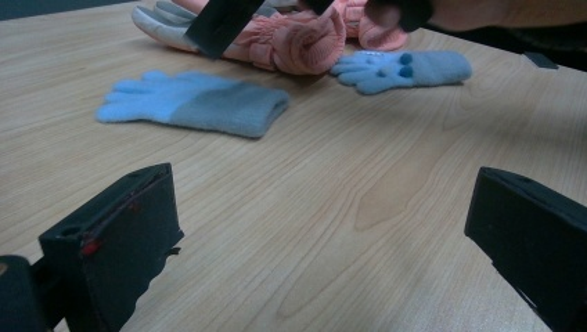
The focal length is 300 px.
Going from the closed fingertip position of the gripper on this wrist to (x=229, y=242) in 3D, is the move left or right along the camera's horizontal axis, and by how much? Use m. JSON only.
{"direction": "left", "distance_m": 0.041}

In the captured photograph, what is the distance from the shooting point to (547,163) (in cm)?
20.7

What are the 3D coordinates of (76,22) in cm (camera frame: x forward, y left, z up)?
(36.6, 26.6, 17.7)

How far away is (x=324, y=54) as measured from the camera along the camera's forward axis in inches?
11.12

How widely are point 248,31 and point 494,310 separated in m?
0.262

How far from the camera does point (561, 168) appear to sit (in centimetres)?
20.4

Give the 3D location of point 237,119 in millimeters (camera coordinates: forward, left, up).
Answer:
(204, 38, 32)

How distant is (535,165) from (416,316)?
0.509ft

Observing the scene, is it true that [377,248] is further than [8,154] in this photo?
No

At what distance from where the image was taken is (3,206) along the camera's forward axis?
152 mm

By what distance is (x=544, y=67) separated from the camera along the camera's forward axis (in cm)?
34.1

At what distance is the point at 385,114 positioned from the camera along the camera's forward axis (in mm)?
244

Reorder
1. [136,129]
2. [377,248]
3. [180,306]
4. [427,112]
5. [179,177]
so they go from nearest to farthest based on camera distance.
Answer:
[180,306]
[377,248]
[179,177]
[136,129]
[427,112]

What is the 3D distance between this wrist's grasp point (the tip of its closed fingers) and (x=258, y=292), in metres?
0.054

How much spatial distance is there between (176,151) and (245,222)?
0.245 ft

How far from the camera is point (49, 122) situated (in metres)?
0.209

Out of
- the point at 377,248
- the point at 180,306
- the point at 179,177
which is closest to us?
the point at 180,306

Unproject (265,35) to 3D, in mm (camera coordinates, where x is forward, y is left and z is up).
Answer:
(266, 25, 116)

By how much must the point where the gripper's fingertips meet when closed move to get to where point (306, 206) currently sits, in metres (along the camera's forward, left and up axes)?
(0.051, 0.002, -0.015)

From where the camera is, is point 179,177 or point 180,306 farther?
point 179,177

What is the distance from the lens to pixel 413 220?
0.530 ft

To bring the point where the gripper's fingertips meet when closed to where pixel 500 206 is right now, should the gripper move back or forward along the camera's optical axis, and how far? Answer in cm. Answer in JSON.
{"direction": "back", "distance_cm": 3.6}

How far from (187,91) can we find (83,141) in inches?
3.05

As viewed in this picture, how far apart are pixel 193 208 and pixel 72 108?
146mm

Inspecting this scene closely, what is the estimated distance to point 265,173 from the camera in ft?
0.600

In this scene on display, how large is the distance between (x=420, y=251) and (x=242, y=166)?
0.359 ft

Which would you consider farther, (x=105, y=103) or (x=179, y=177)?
(x=105, y=103)
